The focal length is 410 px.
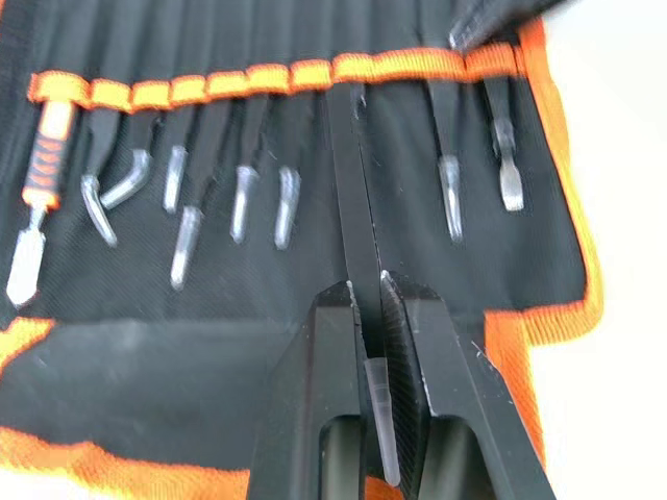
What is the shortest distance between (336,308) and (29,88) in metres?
0.16

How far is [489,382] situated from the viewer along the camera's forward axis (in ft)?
0.20

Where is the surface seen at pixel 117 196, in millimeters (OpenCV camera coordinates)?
(-74, -18, 140)

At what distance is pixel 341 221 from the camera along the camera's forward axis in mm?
128

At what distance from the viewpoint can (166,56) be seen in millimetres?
159

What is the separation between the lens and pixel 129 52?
0.16m

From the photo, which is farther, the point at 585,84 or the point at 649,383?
the point at 585,84

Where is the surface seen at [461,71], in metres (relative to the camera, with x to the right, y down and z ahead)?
(0.043, -0.061, 0.139)

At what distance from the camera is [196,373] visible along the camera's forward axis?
0.12 m

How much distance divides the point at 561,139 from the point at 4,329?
185mm

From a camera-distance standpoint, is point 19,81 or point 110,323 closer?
point 110,323

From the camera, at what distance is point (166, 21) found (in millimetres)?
165

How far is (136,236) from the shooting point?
0.14 m

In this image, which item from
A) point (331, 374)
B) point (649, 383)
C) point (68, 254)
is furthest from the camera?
point (68, 254)

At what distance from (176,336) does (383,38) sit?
0.406 ft

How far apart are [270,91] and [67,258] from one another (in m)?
0.09

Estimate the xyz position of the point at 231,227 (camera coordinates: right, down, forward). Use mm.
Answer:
(-33, -7, 132)

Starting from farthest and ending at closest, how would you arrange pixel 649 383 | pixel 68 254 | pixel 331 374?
pixel 68 254
pixel 649 383
pixel 331 374

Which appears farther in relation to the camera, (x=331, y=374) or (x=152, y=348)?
(x=152, y=348)

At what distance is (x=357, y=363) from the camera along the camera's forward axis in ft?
0.21

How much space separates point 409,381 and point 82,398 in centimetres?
10.3

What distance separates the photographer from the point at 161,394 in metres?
0.12

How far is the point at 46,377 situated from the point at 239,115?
4.10 inches
